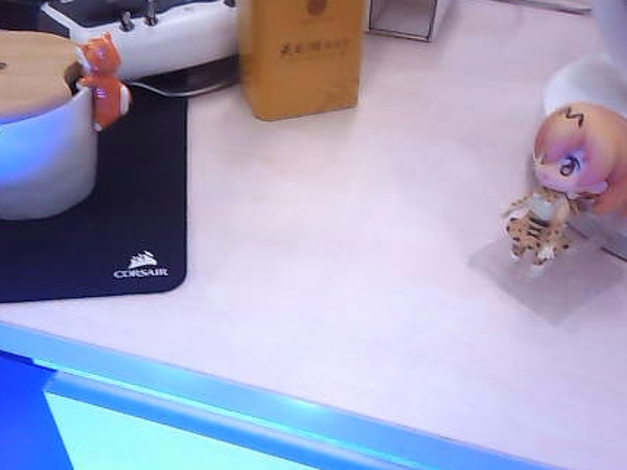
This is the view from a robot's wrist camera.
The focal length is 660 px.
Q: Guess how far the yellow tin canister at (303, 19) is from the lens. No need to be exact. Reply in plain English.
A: The yellow tin canister at (303, 19) sits 47 cm from the camera.
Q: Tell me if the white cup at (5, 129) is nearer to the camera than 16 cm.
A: no
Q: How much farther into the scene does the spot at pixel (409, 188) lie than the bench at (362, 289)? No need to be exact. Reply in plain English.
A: The additional distance from the camera to the spot at pixel (409, 188), beyond the bench at (362, 289), is 7 cm.
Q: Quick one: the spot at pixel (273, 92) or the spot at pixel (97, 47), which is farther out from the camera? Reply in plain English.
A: As for the spot at pixel (97, 47) and the spot at pixel (273, 92), the farther away is the spot at pixel (273, 92).
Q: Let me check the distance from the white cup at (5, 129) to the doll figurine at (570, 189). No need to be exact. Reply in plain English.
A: The estimated distance from the doll figurine at (570, 189) to the white cup at (5, 129) is 29 cm.
